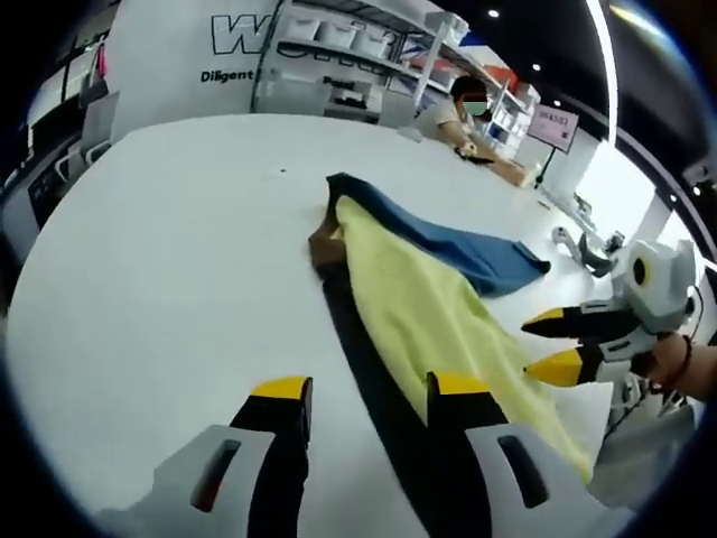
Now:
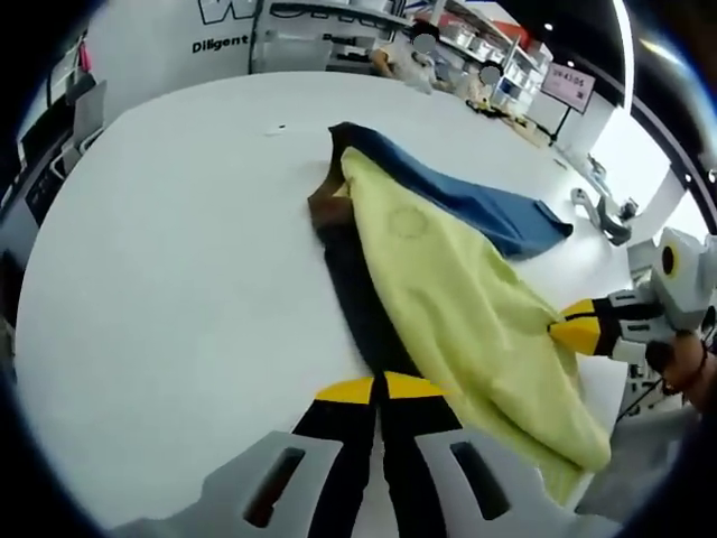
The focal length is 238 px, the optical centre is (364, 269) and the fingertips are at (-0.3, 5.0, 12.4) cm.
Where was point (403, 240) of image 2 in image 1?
[387, 277]
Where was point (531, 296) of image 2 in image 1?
[502, 329]
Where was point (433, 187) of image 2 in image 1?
[416, 233]
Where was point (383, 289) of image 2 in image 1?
[367, 318]
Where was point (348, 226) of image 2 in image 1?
[342, 265]
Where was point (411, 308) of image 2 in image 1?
[391, 335]
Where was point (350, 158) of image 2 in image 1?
[343, 205]
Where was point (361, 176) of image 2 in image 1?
[353, 222]
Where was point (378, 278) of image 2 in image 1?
[363, 309]
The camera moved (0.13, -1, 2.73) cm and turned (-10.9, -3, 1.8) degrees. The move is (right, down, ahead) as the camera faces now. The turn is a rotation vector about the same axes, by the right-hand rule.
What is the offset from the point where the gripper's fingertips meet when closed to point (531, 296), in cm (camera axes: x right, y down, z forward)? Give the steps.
In image 1: (502, 329)
Lens distortion: too large to triangulate
Depth by eye ≈ 16.7 cm
Right of the camera ≈ 14.4 cm
Down from the camera ≈ 2.3 cm
Offset = (right, down, depth) - fingertips = (14.4, 2.3, 16.7) - (-0.3, 5.0, 12.4) = (14.7, -2.7, 4.3) cm
Would closing now pinch that exact spot? no
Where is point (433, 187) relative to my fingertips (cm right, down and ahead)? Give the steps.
In image 1: (416, 233)
Lens distortion: small
Corrected for the turn = (416, 233) rotated by (10.9, 3, -1.8) degrees = (430, 182)
Shift in y = 182 - 187 = -5 px, too small to triangulate
Depth by eye ≈ 22.5 cm
Right of the camera ≈ 7.0 cm
Down from the camera ≈ -8.3 cm
Offset = (right, down, depth) - fingertips = (7.0, -8.3, 22.5) - (-0.3, 5.0, 12.4) = (7.3, -13.3, 10.1) cm
Would closing now pinch that exact spot? no
